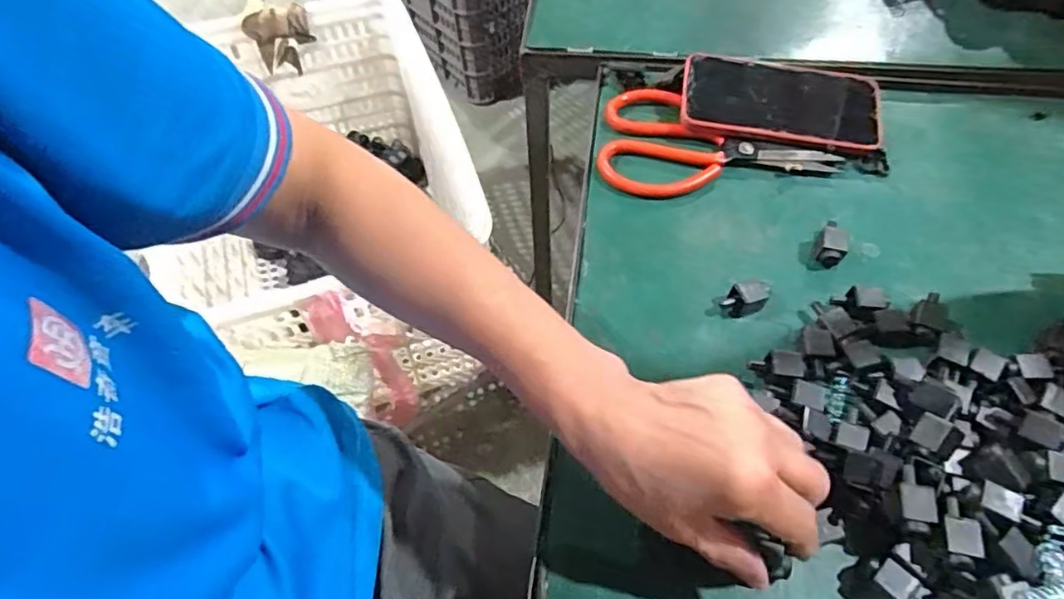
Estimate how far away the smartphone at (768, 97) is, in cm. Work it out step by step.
Edge pixels: (682, 89), (880, 117)
Actual size across the line of sight ~ 16.5 cm
Apparent size = sqrt((880 - 682)**2 + (117 - 89)**2) = 200 px
Focal length ~ 610 px
Depth = focal length * actual size / apparent size = 610 * 16.5 / 200 = 50.3 cm
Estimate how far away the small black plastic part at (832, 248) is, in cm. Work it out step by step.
Edge pixels: (829, 222), (829, 268)
Actual size across the line of sight ~ 3.4 cm
Apparent size = 268 - 222 = 46 px
Depth = focal length * actual size / apparent size = 610 * 3.4 / 46 = 45.1 cm
